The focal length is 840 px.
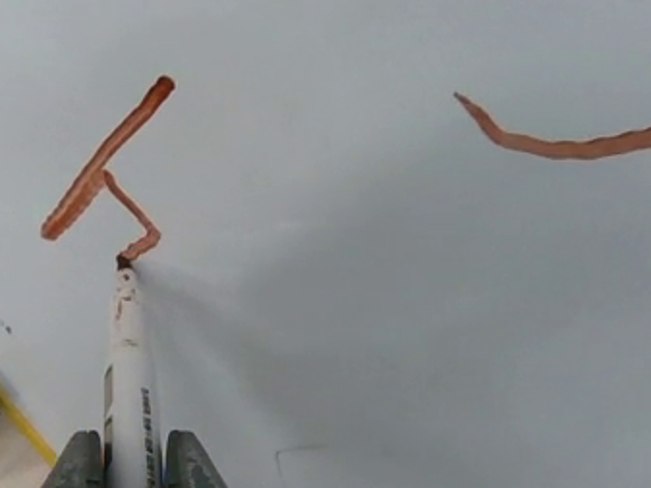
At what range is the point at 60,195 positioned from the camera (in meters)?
0.184

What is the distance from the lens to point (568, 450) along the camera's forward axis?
6.26 inches

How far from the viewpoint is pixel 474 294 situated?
15.3 cm

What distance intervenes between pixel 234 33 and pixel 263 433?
0.091 metres

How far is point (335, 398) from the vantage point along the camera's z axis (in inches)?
6.97

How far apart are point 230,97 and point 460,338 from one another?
6.0cm

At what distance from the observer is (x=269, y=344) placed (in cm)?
17.8

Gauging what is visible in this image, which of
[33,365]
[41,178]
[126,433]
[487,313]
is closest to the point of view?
[126,433]

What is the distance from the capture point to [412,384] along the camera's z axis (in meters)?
0.167

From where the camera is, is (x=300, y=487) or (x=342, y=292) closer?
(x=342, y=292)

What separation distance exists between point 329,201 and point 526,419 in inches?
2.13

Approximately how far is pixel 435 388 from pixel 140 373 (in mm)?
57

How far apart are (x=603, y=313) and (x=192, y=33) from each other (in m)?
0.084

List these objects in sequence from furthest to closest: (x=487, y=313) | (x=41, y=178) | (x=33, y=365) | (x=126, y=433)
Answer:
(x=33, y=365) > (x=41, y=178) > (x=487, y=313) > (x=126, y=433)

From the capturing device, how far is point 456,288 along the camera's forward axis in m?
0.154

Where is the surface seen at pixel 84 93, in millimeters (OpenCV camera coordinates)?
(-49, -31, 168)

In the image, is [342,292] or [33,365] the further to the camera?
[33,365]

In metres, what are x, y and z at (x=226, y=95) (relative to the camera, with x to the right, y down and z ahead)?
(-0.018, -0.027, 0.155)

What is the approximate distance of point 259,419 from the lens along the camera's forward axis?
190 mm

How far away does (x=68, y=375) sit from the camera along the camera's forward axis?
0.702ft

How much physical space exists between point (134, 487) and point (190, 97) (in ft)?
0.249

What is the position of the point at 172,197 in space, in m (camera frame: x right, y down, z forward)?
(-0.031, -0.010, 0.171)

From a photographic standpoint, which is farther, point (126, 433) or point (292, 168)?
point (292, 168)
